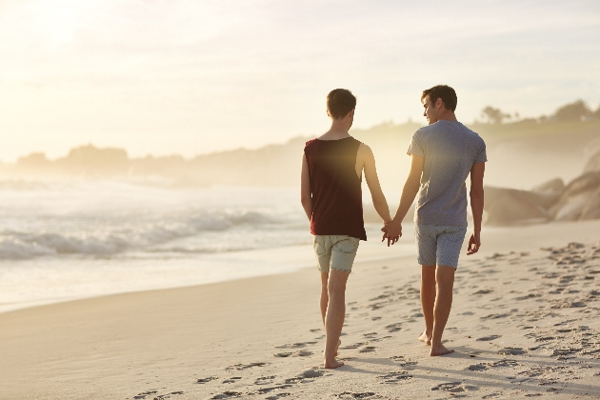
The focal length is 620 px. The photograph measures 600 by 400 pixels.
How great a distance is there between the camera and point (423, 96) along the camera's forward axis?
14.9 feet

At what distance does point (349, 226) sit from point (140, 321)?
12.1 feet

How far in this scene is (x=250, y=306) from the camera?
7676 millimetres

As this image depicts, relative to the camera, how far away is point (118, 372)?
4.85 metres

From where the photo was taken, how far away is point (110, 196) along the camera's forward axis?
3778 centimetres

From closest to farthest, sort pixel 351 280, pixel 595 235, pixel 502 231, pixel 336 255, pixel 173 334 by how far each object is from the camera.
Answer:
pixel 336 255 < pixel 173 334 < pixel 351 280 < pixel 595 235 < pixel 502 231

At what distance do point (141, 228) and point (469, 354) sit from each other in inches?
609

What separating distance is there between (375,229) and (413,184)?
16.4 meters

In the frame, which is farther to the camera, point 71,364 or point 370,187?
point 71,364

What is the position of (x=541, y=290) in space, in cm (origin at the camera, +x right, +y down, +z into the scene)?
(248, 93, 632)

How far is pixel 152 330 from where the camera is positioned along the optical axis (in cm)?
656

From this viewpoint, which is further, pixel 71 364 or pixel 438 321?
pixel 71 364

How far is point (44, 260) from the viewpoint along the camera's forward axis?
43.8 feet

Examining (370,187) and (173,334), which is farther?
(173,334)

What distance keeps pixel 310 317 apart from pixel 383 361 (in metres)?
2.28

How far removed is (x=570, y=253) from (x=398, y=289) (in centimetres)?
280

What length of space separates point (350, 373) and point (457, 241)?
1182mm

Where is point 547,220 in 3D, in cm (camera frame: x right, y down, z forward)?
(804, 67, 2008)

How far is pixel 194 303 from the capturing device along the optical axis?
801 centimetres

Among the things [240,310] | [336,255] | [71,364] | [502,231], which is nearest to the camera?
[336,255]

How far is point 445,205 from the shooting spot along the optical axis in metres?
4.31

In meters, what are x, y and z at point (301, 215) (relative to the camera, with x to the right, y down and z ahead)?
(0.06, 0.70, 27.42)

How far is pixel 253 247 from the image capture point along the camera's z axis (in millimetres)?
15898
